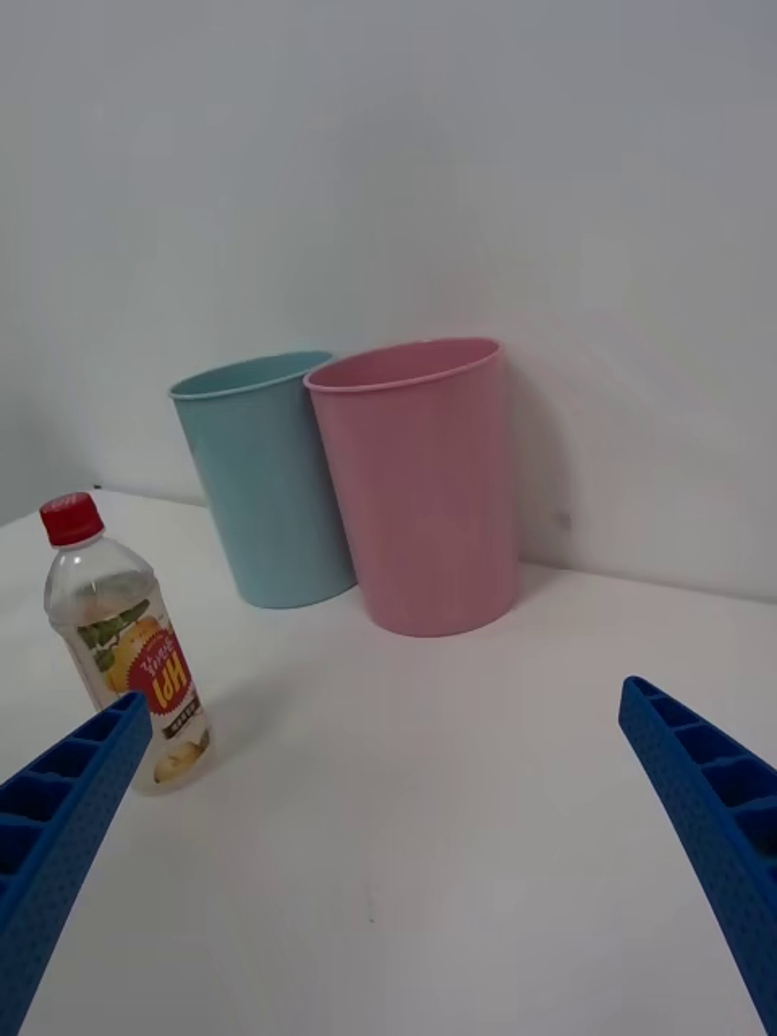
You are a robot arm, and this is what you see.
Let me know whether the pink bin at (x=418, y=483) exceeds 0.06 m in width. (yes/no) yes
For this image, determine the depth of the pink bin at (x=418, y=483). approximately 0.491 m
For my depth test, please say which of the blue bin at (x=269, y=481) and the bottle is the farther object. the blue bin
